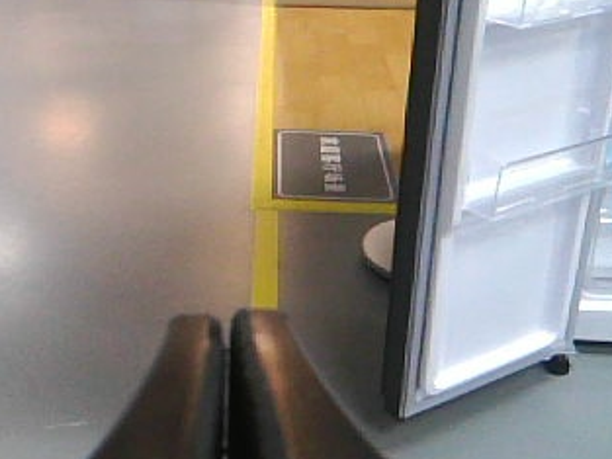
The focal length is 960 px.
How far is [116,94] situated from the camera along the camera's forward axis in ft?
9.357

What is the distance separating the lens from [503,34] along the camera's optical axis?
4.197 feet

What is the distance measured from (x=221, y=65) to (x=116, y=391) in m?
1.734

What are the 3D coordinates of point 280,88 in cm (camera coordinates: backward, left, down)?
(-296.0, 7.8, -43.4)

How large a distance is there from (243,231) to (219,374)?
6.610 feet

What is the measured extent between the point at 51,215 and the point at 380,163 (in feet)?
2.762

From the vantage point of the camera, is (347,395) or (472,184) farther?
(347,395)

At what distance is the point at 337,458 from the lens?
8.7 centimetres

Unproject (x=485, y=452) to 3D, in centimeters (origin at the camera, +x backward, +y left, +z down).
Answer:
(-152.8, -26.8, 33.3)

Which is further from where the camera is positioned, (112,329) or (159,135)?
(159,135)

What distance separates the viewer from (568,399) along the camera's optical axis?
1.649 metres

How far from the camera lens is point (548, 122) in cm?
141.8

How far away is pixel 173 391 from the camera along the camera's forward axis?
0.320 ft

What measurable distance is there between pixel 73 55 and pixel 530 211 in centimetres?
210.5

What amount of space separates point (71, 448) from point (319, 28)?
94.23 inches

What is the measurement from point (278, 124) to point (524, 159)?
1.347 meters

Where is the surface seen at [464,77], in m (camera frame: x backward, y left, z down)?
(-1.247, -0.202, -0.196)

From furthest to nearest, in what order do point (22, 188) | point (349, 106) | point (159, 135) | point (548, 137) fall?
point (349, 106), point (159, 135), point (22, 188), point (548, 137)

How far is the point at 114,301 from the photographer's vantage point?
6.053ft

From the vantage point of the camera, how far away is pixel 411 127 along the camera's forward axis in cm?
131.7

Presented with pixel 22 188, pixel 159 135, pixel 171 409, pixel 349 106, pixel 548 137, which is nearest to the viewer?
pixel 171 409

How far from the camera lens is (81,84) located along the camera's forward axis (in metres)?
2.913

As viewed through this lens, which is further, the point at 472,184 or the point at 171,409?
the point at 472,184
